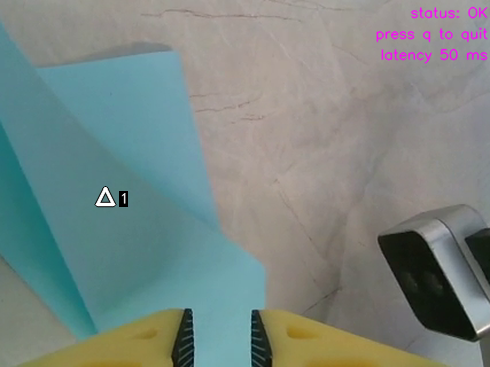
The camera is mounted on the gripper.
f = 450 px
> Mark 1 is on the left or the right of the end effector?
left
